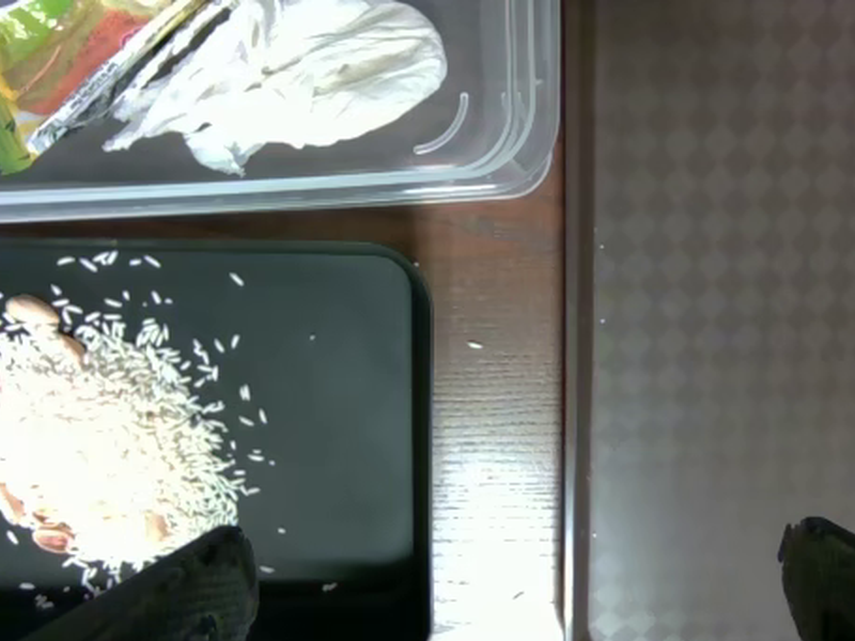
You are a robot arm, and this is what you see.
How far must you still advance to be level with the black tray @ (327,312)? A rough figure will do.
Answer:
168 mm
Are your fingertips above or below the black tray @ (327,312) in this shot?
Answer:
below
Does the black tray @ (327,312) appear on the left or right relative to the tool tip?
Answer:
left
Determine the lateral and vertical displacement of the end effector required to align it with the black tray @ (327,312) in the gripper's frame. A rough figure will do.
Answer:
79 mm to the left, 32 mm down
